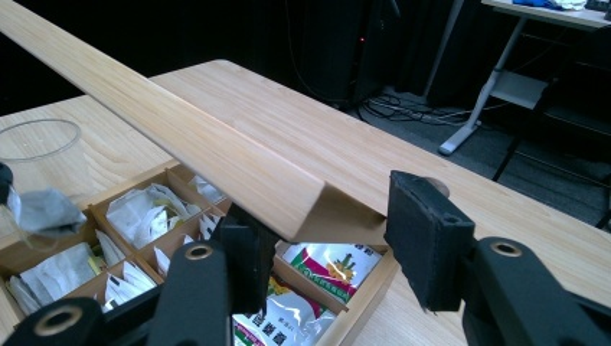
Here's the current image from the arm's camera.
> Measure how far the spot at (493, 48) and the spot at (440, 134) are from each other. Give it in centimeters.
66 cm
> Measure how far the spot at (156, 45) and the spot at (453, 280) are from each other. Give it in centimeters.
127 cm
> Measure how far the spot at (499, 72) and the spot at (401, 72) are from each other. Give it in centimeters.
69 cm
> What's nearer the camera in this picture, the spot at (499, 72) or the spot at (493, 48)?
The spot at (499, 72)
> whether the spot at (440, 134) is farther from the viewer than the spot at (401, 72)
No
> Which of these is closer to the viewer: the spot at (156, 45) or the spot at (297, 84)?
The spot at (156, 45)
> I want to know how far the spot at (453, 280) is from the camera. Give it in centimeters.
7 cm
